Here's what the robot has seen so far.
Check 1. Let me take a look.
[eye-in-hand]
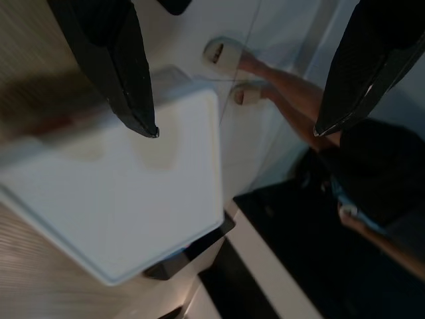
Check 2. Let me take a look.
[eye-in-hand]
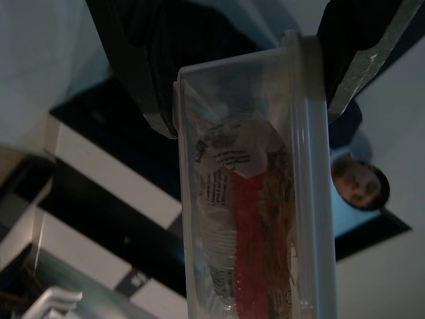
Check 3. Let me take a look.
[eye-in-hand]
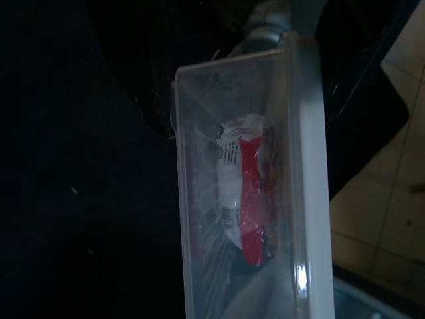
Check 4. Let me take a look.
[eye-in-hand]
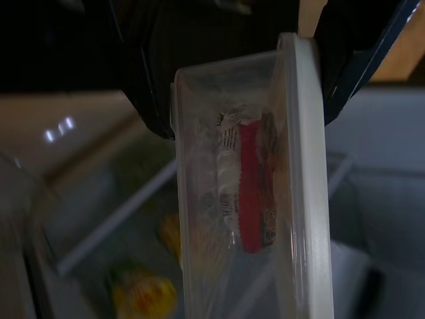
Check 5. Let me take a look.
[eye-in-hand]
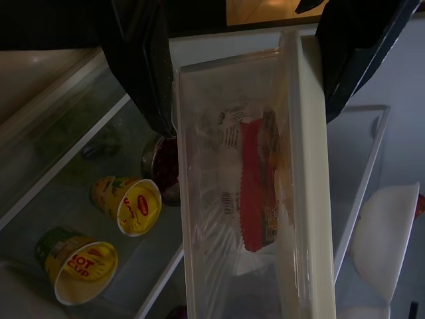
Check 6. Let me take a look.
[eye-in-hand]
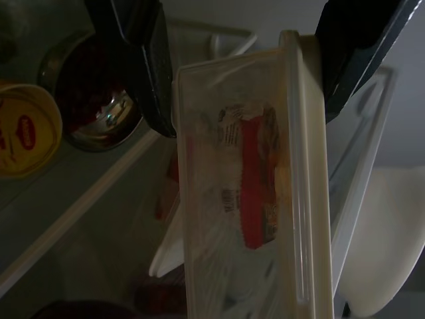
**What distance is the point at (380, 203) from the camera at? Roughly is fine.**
23 centimeters

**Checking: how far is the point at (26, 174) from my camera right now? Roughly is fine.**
26 centimeters

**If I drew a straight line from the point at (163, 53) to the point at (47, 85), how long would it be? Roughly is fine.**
29 centimeters

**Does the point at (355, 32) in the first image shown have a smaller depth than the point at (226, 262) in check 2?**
yes

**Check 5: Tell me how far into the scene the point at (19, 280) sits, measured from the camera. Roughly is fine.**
35 centimeters

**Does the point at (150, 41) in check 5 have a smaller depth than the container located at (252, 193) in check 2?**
yes

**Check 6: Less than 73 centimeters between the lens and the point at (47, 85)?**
yes

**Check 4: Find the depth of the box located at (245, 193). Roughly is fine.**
12 centimeters

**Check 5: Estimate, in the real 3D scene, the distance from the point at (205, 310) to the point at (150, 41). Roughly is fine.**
11 centimeters

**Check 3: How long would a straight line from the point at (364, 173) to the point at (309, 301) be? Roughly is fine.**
96 centimeters

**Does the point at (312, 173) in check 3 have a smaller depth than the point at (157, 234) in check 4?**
yes

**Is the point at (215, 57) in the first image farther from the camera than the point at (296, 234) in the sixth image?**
yes

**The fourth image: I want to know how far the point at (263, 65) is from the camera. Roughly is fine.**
10 centimeters

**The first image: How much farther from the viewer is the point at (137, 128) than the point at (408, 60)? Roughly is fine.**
3 centimeters

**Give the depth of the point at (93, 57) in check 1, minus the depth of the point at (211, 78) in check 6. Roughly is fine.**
-4 centimeters

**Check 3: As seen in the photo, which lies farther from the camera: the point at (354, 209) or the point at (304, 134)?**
the point at (354, 209)

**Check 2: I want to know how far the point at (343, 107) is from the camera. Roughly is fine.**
9 centimeters

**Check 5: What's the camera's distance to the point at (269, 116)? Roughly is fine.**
10 centimeters

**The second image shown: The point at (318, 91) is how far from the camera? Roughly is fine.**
8 centimeters

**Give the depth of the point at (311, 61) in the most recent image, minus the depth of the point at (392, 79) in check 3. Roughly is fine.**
-81 centimeters

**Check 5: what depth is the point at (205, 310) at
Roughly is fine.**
12 centimeters

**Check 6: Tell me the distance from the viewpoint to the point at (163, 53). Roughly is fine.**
8 centimeters

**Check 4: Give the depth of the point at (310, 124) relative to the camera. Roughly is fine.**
8 centimeters

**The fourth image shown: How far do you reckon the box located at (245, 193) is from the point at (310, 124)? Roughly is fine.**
5 centimeters

